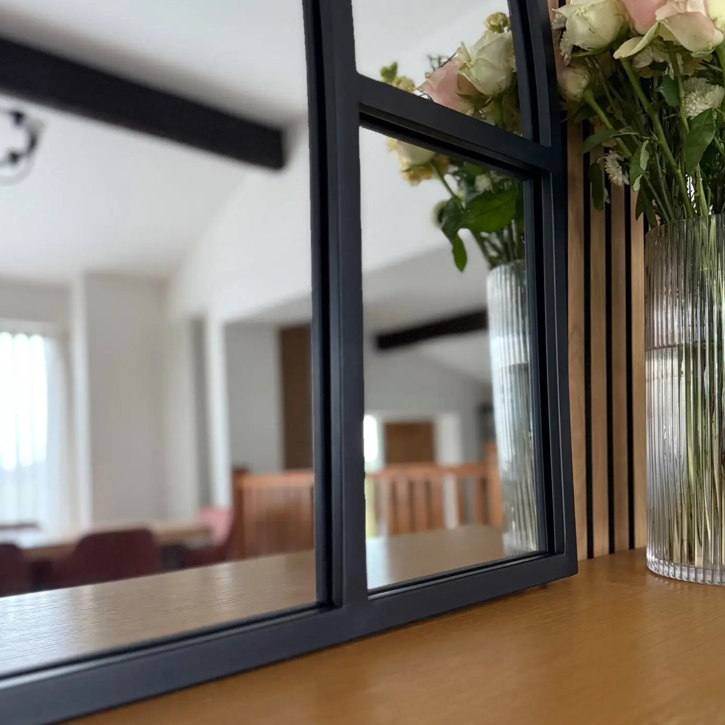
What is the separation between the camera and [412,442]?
653 centimetres

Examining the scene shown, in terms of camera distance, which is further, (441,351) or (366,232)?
(441,351)

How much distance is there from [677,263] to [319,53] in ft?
1.22

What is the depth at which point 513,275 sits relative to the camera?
761mm

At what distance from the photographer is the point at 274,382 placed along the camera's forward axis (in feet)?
15.4

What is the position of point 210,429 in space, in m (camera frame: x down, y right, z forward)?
(0.41, -0.94, 4.65)

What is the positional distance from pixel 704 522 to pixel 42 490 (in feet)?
14.8

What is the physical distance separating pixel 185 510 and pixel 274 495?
1149 mm

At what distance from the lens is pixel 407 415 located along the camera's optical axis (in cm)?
627

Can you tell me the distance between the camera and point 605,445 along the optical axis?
812 millimetres

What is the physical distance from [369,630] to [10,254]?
4.19 metres

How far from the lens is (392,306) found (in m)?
4.73

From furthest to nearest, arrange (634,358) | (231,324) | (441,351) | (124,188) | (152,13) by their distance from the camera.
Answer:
(441,351) > (231,324) > (124,188) > (152,13) > (634,358)

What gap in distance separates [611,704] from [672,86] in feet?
1.69

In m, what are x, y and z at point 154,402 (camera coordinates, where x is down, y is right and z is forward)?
(0.26, -1.34, 4.84)

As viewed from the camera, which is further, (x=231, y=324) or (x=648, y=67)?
(x=231, y=324)

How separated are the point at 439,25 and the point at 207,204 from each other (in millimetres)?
3375

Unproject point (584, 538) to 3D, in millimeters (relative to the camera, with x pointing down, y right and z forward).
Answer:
(181, 228, 777)

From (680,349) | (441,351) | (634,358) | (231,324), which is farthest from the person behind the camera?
(441,351)

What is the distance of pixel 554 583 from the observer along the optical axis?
676 millimetres

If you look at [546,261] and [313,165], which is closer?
[313,165]

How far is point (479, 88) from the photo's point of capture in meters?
0.71

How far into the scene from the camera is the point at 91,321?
15.0 ft
